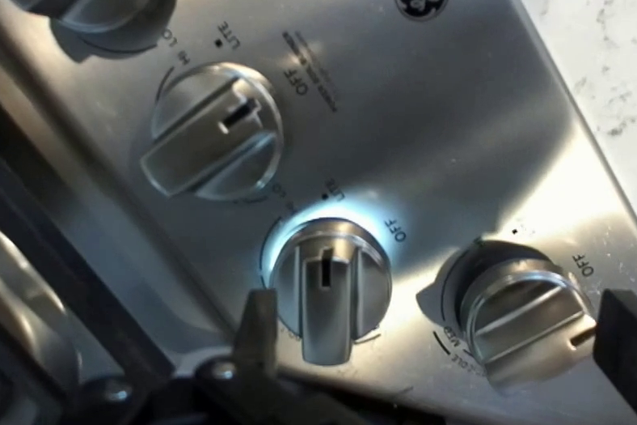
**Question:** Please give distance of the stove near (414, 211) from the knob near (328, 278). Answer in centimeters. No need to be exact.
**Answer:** About 5cm, straight-line.

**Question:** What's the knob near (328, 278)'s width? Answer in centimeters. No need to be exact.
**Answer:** Around 4cm, I'd say.

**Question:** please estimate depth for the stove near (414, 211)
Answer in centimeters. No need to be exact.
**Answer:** 21cm, roughly.

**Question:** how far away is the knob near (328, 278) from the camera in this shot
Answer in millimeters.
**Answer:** It's about 187mm away.

